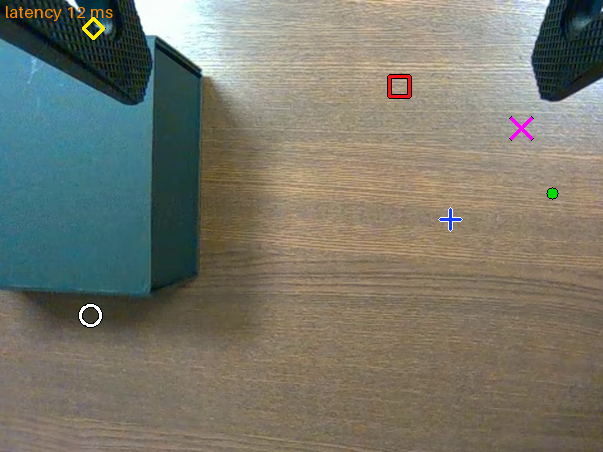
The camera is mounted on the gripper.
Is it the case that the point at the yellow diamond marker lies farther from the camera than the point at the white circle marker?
no
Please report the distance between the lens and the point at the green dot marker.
13.0 inches
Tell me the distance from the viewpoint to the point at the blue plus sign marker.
13.5 inches
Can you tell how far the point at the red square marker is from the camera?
13.6 inches
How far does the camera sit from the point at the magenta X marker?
13.0 inches
